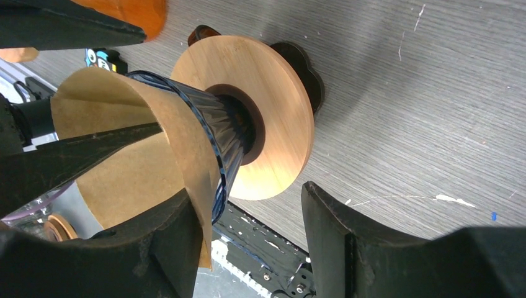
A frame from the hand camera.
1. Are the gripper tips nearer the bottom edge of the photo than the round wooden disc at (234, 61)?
yes
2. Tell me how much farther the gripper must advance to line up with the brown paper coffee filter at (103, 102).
0.037m
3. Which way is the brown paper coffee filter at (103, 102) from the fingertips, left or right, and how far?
0.086m to the left
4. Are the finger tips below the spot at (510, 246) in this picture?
no
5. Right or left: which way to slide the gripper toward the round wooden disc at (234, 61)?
left
